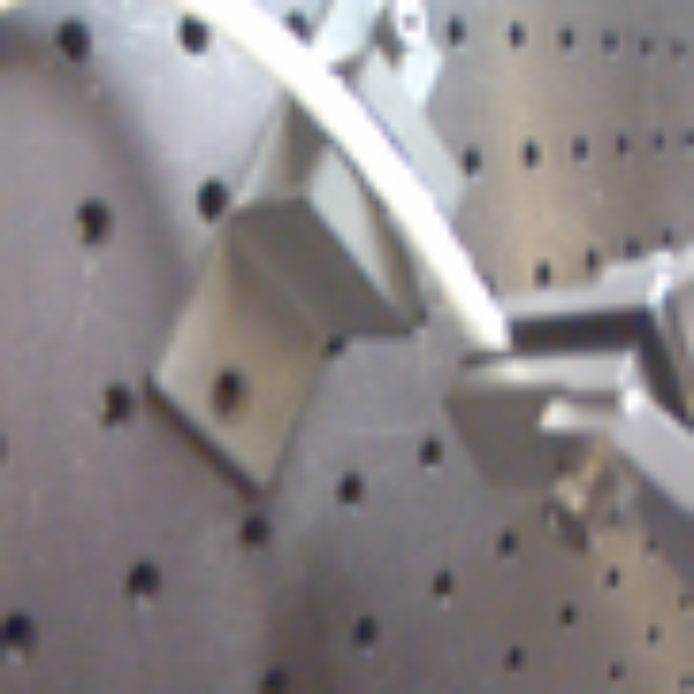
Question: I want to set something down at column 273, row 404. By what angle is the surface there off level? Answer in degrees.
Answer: roughly 2°

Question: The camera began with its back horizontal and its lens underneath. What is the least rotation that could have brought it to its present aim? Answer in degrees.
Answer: roughly 39°

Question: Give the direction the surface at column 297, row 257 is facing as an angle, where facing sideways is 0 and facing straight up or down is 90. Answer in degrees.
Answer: roughly 1°

